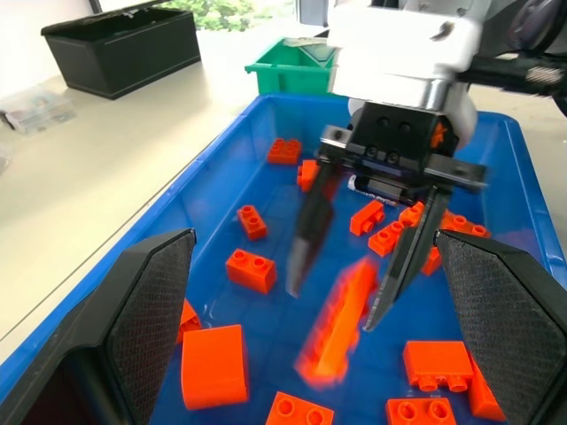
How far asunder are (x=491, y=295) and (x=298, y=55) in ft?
1.504

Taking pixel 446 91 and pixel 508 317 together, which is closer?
pixel 508 317

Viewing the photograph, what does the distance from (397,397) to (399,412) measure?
0.056 ft

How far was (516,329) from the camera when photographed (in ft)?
0.223

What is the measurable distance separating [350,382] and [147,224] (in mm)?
143

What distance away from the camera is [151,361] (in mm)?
69

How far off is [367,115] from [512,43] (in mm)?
81

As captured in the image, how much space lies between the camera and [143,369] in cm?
6.6

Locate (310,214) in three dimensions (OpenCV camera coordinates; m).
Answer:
(0.013, -0.001, 0.176)

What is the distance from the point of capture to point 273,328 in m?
0.210

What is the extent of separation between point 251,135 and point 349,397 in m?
0.228

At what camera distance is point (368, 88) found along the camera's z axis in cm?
11.7

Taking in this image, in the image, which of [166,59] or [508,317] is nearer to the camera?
[508,317]

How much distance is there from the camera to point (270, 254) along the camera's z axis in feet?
0.839

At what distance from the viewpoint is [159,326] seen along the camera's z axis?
7.4cm

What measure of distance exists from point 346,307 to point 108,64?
53.6 cm

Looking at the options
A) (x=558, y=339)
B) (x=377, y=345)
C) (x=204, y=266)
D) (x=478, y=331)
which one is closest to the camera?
(x=558, y=339)

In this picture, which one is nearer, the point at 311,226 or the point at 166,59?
the point at 311,226

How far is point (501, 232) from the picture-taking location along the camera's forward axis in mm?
231

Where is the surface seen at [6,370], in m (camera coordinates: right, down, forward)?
(-0.110, 0.061, 0.137)

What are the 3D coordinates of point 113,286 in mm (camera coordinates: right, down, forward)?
(-32, 13, 65)

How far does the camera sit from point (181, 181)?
0.767 ft

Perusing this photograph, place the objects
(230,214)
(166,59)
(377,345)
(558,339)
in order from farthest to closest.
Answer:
(166,59)
(230,214)
(377,345)
(558,339)
